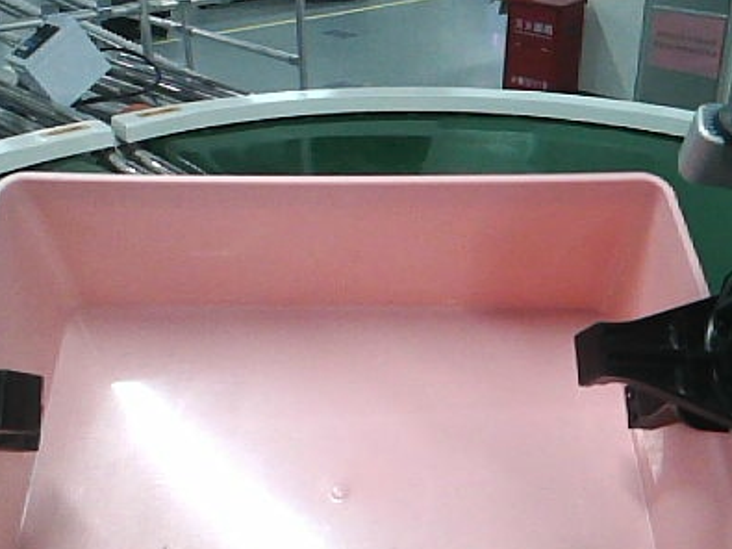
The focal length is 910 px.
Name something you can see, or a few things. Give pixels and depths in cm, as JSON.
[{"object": "white electrical box", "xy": [56, 56], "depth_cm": 196.9}, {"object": "grey water dispenser", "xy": [718, 21], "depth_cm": 331.4}]
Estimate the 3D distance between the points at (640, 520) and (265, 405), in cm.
19.5
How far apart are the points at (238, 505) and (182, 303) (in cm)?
12.2
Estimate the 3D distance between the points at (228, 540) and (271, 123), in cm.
138.6
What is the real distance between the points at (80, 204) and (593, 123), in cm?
139.0
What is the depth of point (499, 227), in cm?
46.3
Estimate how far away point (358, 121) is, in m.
1.749
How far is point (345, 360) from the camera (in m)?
0.490
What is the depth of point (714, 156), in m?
0.338
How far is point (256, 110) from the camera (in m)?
1.711
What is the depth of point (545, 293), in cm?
50.6
